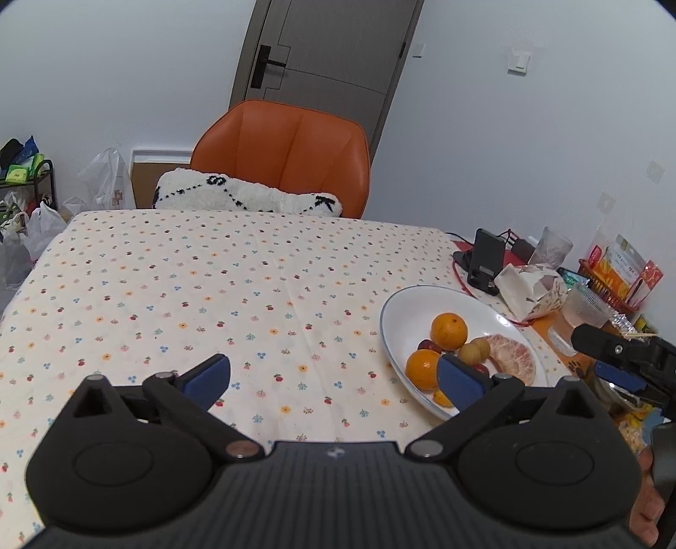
**Depth check: which is nearer the camera, the white cushion near x=245, y=197 or the bench near x=190, y=296?
[A] the white cushion [B] the bench**
B

**Please report the distance between the lens and the spot at pixel x=423, y=366.
[A] 24.6 inches [B] 16.0 inches [C] 10.4 inches [D] 37.8 inches**
C

**Given the spot at pixel x=350, y=77 and the spot at pixel x=560, y=359, return the one farther from the camera.
[A] the spot at pixel x=560, y=359 [B] the spot at pixel x=350, y=77**
B

**Please tell me the depth of the spot at pixel x=168, y=412 as seen from the camera.
[A] 0.6 inches [B] 2.8 inches [C] 1.3 inches**
B

**Is the spot at pixel x=302, y=210 farther from the camera than the spot at pixel x=515, y=415, or is it the other way around?
[A] the spot at pixel x=302, y=210 [B] the spot at pixel x=515, y=415**
A

**Range to the spot at pixel x=443, y=222?
[A] 16.9 inches [B] 51.8 inches [C] 29.6 inches [D] 90.5 inches**
B

